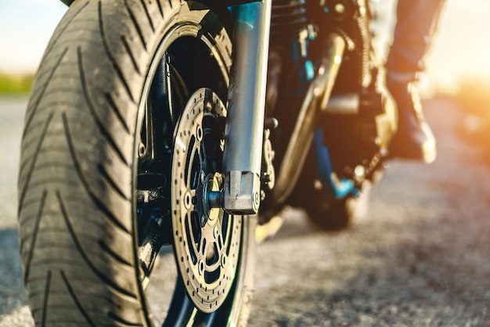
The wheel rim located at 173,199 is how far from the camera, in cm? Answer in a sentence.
The estimated depth of the wheel rim located at 173,199 from the camera is 113.7 centimetres.
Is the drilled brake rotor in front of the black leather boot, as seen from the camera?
yes
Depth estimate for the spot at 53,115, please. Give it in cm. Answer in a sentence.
The estimated depth of the spot at 53,115 from the camera is 104.0 centimetres.
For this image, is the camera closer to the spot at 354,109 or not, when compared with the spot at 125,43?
no
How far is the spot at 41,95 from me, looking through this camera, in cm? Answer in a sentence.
The z-distance from the camera to the spot at 41,95 is 105.9 centimetres.
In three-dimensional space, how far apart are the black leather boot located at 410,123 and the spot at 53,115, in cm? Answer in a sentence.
Measured in 3D, the distance from the black leather boot located at 410,123 to the spot at 53,115 is 100.2 centimetres.
